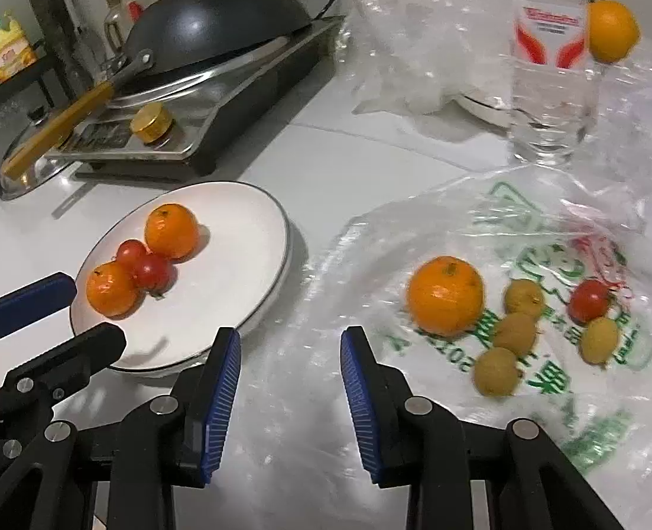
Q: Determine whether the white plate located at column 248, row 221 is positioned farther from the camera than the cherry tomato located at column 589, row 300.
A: Yep
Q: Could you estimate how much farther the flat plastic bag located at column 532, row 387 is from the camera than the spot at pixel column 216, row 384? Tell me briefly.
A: The flat plastic bag located at column 532, row 387 is farther by 8.2 cm.
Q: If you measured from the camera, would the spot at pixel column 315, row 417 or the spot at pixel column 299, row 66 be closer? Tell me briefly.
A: The spot at pixel column 315, row 417 is nearer.
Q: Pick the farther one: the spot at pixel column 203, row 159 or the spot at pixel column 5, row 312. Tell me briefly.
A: I think the spot at pixel column 203, row 159.
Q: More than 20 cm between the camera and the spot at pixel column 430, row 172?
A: Yep
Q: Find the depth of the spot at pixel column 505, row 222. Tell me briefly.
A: I'd say 22.5 cm.
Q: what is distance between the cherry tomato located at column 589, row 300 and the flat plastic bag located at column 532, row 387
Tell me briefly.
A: About 6.0 cm.
